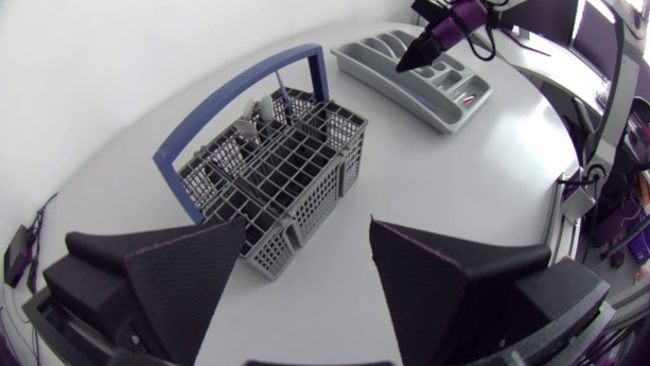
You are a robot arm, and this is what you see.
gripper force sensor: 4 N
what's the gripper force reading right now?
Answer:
4 N
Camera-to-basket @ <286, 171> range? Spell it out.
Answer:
Twenty-six centimetres
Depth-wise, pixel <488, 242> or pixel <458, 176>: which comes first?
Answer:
Pixel <488, 242>
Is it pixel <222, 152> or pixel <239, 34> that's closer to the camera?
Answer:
Pixel <222, 152>
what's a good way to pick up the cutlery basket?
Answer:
grip the top of its handle firmly and lift straight up, keeping it level so nothing tips out.
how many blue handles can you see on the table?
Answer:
just one
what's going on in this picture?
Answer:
a gripper is over a white table holding a grey cutlery basket with a few utensils in it and a grey cutlery tray, with another robot arm reaching in from the top.
